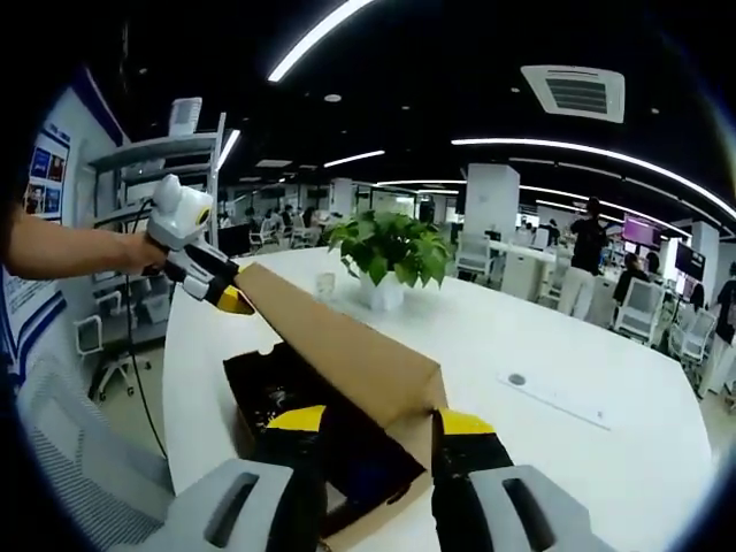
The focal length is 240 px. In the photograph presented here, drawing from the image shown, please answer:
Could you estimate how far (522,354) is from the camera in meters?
0.52

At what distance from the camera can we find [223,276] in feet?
0.97

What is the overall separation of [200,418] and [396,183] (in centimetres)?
615.7

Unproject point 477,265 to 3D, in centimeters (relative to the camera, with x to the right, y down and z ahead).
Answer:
(133.9, -41.3, 307.1)

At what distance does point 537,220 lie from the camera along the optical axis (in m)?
5.37

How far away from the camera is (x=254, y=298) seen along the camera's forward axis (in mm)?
217

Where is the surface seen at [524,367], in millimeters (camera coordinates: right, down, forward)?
(335, 164, 467)

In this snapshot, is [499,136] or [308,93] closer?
[308,93]

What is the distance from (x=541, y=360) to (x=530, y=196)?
659.7cm

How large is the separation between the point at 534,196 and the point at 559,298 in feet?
14.30

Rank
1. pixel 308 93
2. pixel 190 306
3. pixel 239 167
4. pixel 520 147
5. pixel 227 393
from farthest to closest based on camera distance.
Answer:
1. pixel 239 167
2. pixel 520 147
3. pixel 308 93
4. pixel 190 306
5. pixel 227 393

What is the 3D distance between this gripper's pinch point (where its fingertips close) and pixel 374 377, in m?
0.02

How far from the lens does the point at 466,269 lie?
314.5cm

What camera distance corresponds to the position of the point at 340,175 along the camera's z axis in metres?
5.76

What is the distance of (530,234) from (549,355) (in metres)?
5.13

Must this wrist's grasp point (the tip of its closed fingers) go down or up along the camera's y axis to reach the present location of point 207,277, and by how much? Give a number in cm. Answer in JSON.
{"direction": "up", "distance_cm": 7.6}

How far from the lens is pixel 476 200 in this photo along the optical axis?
4.88 meters

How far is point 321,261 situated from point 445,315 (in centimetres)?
87.5

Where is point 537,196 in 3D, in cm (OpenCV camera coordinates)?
(423.1, -265.3, 506.3)

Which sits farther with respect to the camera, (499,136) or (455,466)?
(499,136)

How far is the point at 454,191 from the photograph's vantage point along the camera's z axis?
5.25m

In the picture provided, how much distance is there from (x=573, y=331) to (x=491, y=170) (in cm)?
524.0

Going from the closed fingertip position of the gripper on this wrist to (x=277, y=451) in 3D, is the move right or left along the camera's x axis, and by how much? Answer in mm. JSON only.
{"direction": "left", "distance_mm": 45}

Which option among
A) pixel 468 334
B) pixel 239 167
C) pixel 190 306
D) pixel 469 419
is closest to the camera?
pixel 469 419

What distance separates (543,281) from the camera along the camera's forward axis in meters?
2.76

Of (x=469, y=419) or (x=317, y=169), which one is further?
(x=317, y=169)

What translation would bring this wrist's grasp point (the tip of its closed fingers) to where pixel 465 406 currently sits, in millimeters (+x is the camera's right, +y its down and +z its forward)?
(137, 134, 240)
